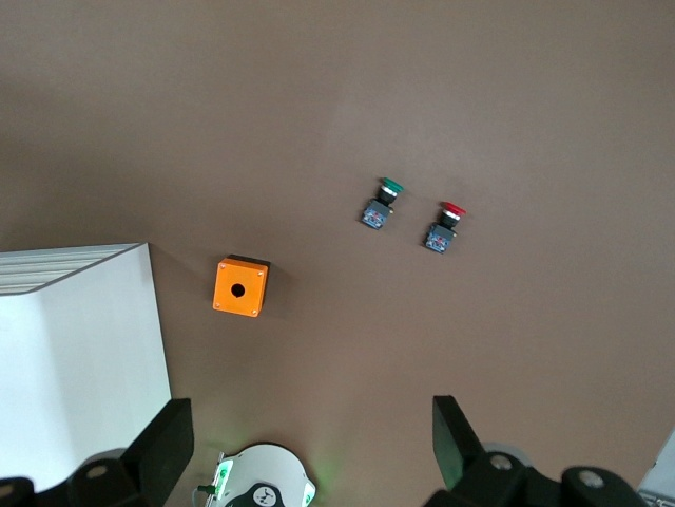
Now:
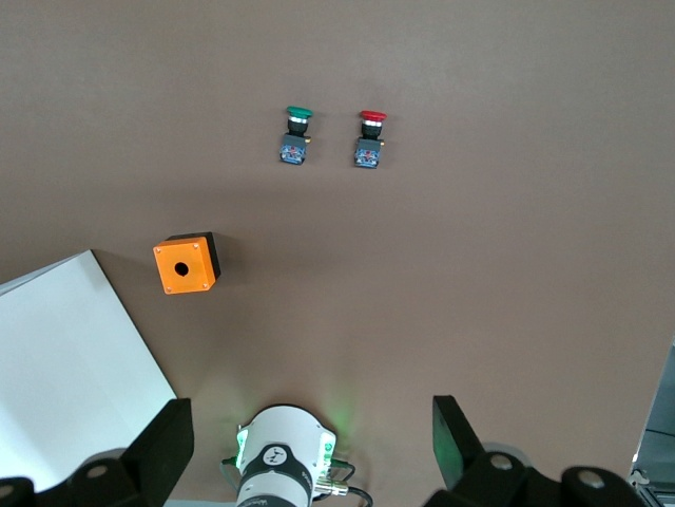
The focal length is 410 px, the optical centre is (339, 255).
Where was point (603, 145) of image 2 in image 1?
[632, 293]
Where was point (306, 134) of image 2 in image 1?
[390, 205]
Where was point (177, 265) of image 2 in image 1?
[235, 286]
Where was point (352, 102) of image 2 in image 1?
[438, 192]
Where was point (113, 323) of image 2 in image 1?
[147, 320]
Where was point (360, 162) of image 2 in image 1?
[430, 244]
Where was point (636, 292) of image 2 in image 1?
[625, 427]
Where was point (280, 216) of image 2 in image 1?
[339, 267]
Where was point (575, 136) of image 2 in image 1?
[612, 278]
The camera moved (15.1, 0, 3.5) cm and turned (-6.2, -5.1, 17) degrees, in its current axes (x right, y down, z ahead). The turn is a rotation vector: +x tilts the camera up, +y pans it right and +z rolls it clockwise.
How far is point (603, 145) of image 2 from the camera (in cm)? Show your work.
In image 1: (632, 293)
Lens distortion: small
Without the rotation = (632, 293) rotated by (6.2, 5.1, -17) degrees = (685, 150)
Parallax in x = 685 − 603 = 82 px
Pixels from centre = 685 − 339 = 346 px
Depth = (focal length × move right − pixels from centre × move ahead) / parallax = (410 × 15.1 − 346 × 3.5) / 82 = (6191 − 1211) / 82 = 4980 / 82 = 60.7 cm
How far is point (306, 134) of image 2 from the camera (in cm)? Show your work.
In image 1: (390, 205)
Lens distortion: small
Without the rotation = (390, 205) rotated by (6.2, 5.1, -17) degrees = (404, 140)
Parallax in x = 404 − 306 = 98 px
Pixels from centre = 404 − 339 = 65 px
Depth = (focal length × move right − pixels from centre × move ahead) / parallax = (410 × 15.1 − 65 × 3.5) / 98 = (6191 − 227.5) / 98 = 5963.5 / 98 = 60.9 cm
